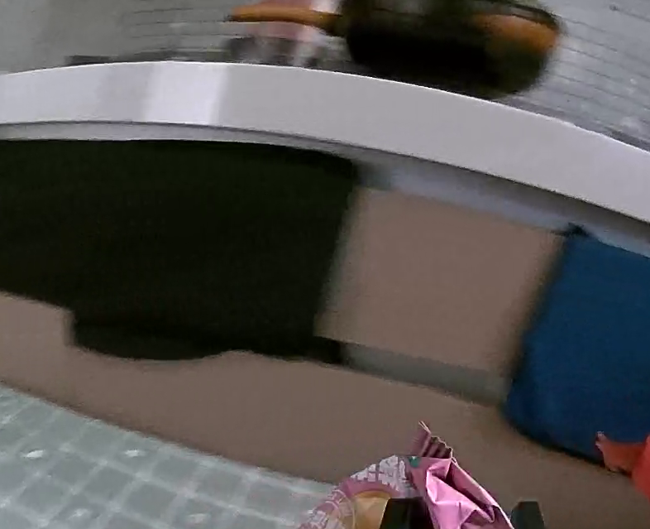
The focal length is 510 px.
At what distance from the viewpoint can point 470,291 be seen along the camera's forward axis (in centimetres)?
39.6

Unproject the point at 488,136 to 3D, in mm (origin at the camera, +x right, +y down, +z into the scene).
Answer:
(112, -96, 348)

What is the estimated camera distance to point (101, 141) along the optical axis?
18.06 inches

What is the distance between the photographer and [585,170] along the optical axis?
1.094ft

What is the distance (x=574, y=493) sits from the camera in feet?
1.307

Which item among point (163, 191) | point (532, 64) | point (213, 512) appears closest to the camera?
point (213, 512)

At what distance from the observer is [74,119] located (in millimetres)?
433

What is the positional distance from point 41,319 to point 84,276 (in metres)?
0.098

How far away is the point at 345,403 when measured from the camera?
0.437m

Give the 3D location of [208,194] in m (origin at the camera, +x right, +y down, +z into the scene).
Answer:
(-0.099, -0.061, 0.421)

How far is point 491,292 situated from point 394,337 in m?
0.088

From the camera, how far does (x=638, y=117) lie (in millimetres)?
823

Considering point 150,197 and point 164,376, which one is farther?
point 164,376

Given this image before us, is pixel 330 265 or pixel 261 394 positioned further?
pixel 261 394

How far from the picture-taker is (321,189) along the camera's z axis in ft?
1.313

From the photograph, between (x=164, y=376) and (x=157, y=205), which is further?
(x=164, y=376)

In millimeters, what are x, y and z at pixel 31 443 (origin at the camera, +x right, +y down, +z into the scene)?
(-308, 152, 432)

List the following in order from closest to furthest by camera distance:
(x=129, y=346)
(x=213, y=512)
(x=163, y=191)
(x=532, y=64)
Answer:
(x=213, y=512)
(x=163, y=191)
(x=129, y=346)
(x=532, y=64)

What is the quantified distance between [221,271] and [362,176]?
13.9 centimetres

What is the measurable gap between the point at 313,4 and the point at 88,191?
69.1 cm

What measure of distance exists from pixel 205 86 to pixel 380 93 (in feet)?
0.471

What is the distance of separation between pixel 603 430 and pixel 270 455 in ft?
1.023

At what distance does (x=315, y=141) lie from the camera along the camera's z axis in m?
0.391
